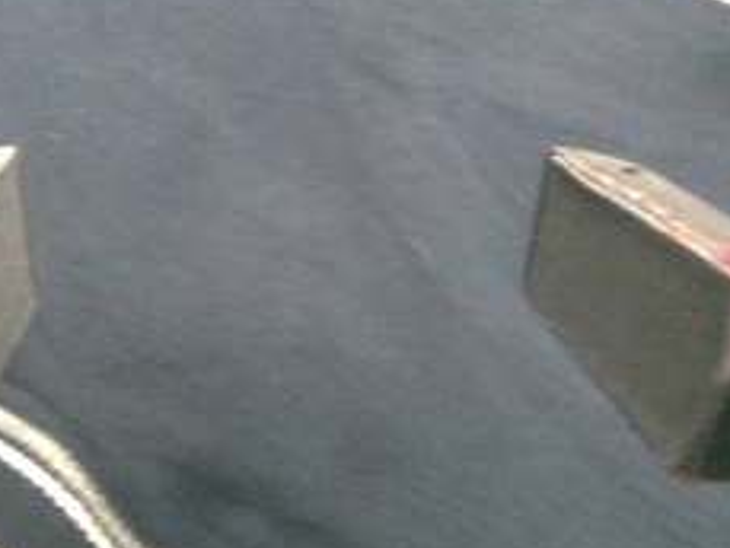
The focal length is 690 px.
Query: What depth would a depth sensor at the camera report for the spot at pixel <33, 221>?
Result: around 0.162 m
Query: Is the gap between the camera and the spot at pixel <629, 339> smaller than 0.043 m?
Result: no
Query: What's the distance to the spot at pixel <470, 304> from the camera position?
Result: around 0.189 m
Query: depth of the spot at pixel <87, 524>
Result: around 0.124 m
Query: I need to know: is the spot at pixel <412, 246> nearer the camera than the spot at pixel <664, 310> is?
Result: no
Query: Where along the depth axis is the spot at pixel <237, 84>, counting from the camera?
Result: around 0.218 m
